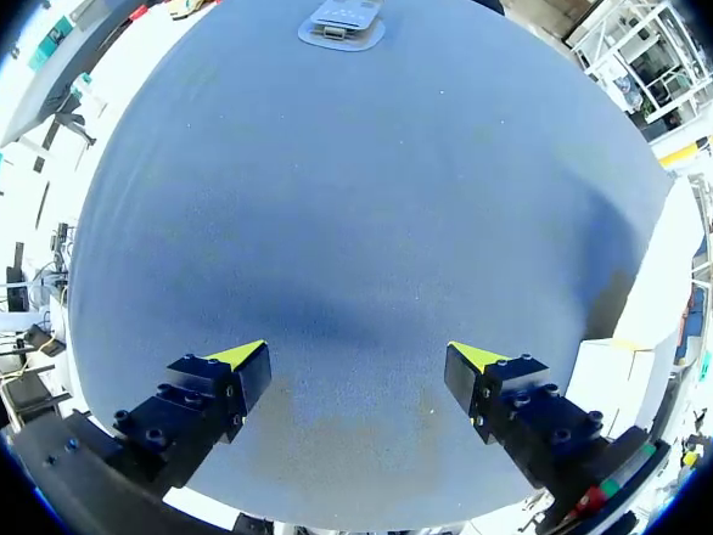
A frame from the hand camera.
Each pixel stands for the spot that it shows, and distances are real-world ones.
The segment joining the point at column 437, row 230 and the point at column 383, row 314 has a length of 66 millimetres.
Measured from the camera, the point at column 539, row 135 sits behind the point at column 279, row 319 by 30 millimetres.
The camera is separated from the point at column 265, row 44 by 165 millimetres.
